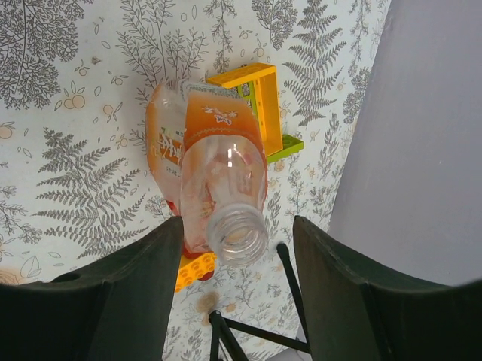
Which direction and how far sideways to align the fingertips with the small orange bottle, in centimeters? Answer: left by 1.8 centimetres
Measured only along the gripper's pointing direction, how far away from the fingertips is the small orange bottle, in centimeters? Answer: 3.3 centimetres
